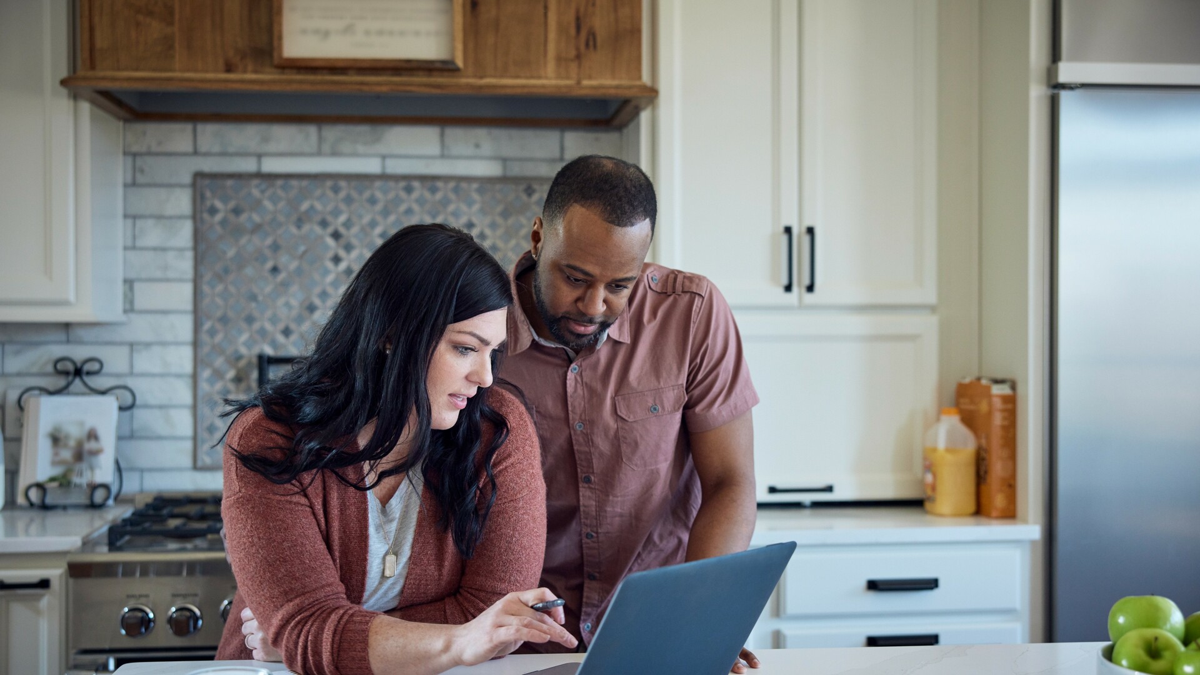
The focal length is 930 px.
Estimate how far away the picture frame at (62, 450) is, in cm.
261.3
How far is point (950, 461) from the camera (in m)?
2.439
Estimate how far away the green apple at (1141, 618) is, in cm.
105.2
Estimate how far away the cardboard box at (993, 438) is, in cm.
238.5
